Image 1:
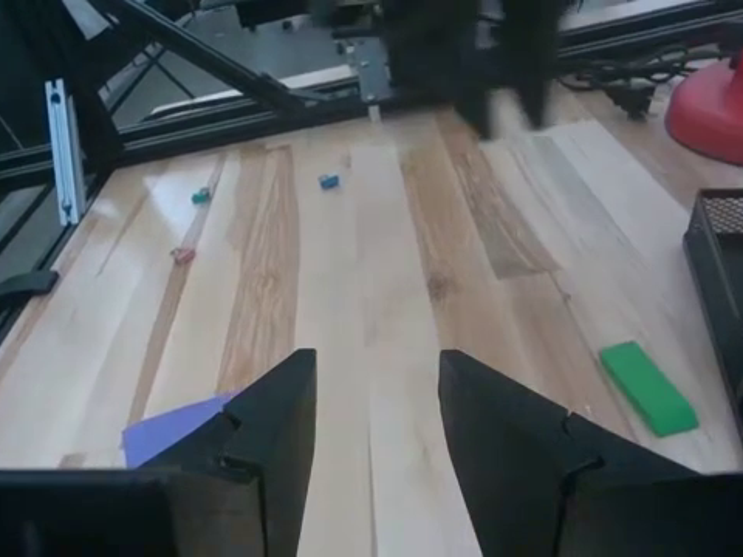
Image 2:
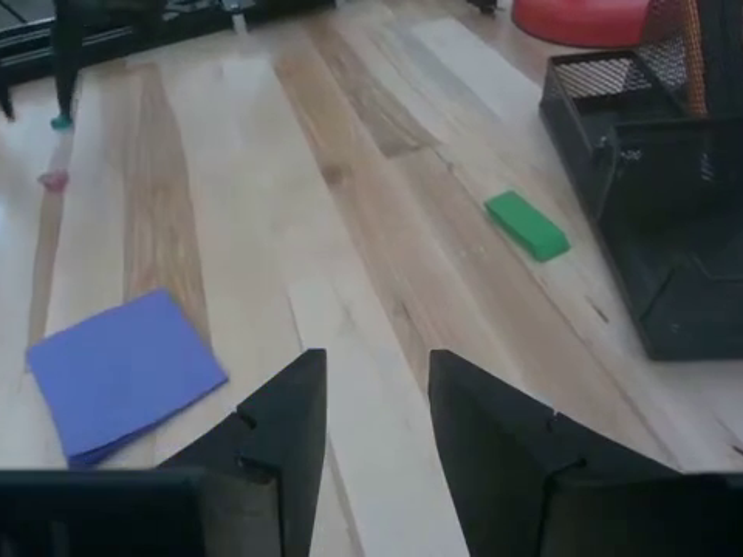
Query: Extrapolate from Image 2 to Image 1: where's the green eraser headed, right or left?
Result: Right.
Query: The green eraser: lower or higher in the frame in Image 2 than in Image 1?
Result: Higher.
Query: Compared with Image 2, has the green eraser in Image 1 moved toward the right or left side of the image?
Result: Right.
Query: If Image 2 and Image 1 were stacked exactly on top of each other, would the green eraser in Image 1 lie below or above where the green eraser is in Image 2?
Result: Below.
